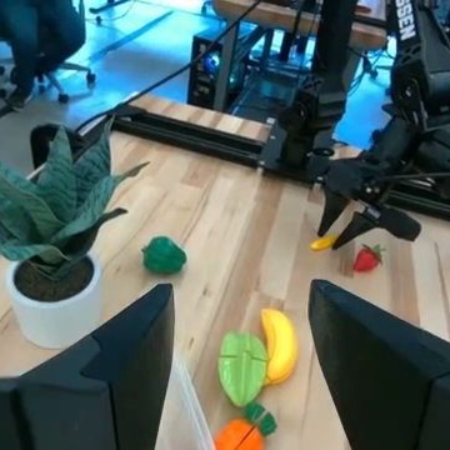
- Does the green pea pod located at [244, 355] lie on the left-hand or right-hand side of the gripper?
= right
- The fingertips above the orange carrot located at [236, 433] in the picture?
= Yep.
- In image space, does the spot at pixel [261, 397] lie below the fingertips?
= Yep.
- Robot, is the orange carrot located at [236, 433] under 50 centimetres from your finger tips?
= Yep.
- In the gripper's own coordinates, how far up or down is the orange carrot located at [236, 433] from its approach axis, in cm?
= 24.1 down
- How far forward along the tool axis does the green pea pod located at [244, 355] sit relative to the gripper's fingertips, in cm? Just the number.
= 25.5
